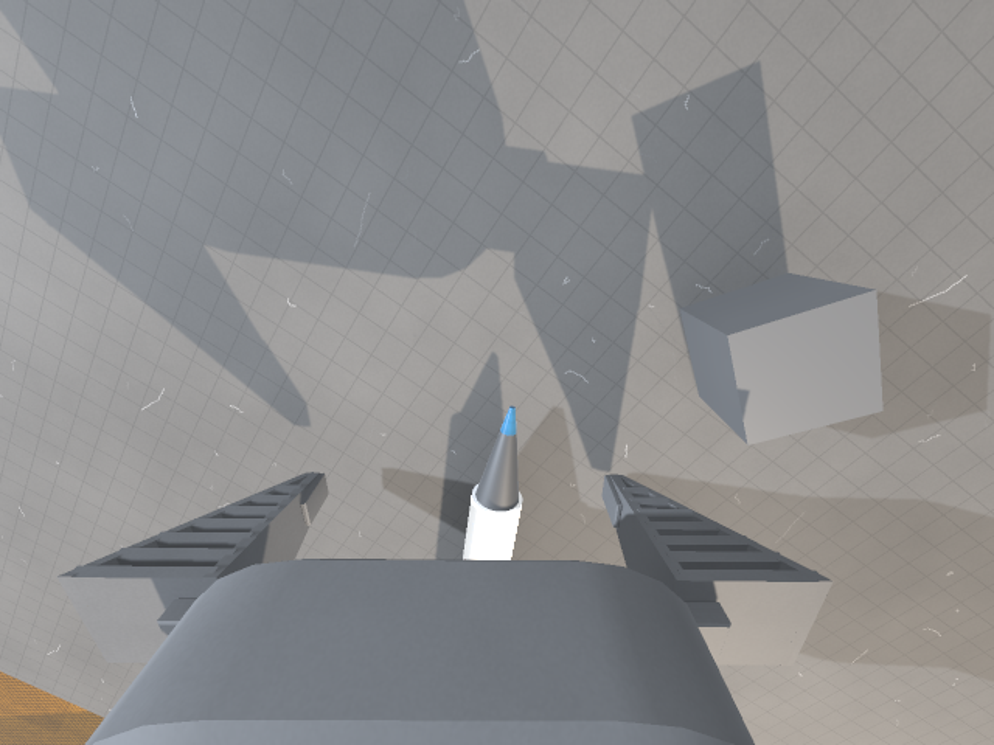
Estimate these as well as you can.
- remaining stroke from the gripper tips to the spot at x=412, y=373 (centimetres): 1.2
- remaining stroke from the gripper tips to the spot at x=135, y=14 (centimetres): 2.0
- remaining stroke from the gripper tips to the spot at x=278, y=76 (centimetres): 1.7
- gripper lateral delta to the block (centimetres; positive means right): 8.0
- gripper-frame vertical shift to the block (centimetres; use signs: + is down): -5.9
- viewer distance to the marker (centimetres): 13.2
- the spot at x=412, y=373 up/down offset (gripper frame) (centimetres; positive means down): -3.8
